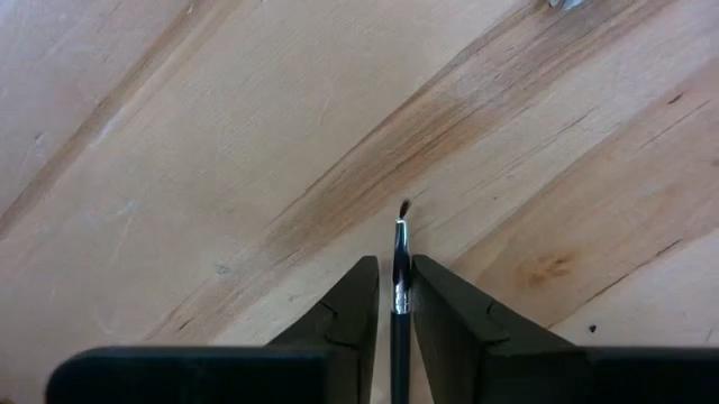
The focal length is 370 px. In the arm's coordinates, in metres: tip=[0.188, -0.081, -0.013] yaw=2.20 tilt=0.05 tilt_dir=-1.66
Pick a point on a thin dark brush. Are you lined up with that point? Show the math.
Thin dark brush: pixel (400, 279)
Going straight down, the gripper lands at: (395, 267)
Offset right in the picture ≈ 0.001 m
Offset up in the picture ≈ -0.003 m
Picture right, in the arm's axes = (cos(yaw), sin(yaw)) = (cos(2.20), sin(2.20)) = (-0.589, 0.808)
Picture up, in the arm's axes = (-sin(yaw), cos(yaw)) = (-0.808, -0.589)
Move = offset right × picture right + offset up × picture up = 0.001 × (-0.589, 0.808) + (-0.003) × (-0.808, -0.589) = (0.002, 0.003) m
Target = tip + move = (0.188, -0.081) + (0.002, 0.003) = (0.190, -0.078) m
Distance to move = √(0.002² + 0.003²) = 0.004 m
Lined up (within 0.02 m)? 0.004 < 0.02, so yes
